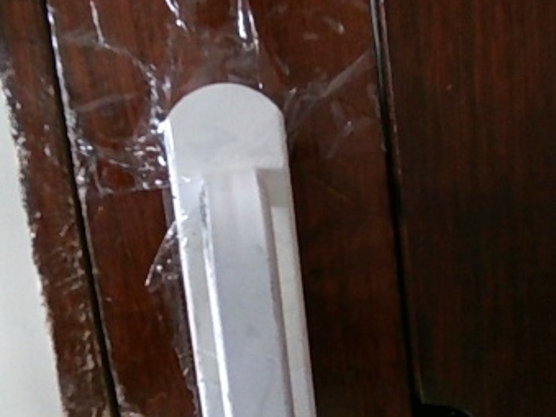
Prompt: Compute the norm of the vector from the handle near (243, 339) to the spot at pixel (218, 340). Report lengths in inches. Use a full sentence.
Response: Going straight from the handle near (243, 339) to the spot at pixel (218, 340) covers 0.2 inches.

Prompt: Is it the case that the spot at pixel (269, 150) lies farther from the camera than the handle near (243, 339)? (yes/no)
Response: Yes

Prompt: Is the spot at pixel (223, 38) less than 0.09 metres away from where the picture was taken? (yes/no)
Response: No

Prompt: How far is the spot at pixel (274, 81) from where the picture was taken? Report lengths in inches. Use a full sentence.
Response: The spot at pixel (274, 81) has a depth from the camera of 6.5 inches.

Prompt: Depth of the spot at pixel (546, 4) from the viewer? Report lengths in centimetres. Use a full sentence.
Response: In this image, the depth of the spot at pixel (546, 4) is roughly 16.7 centimetres.

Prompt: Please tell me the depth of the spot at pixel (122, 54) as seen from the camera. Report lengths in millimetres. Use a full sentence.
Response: Relative to the camera, the spot at pixel (122, 54) sits at a depth of 163 millimetres.

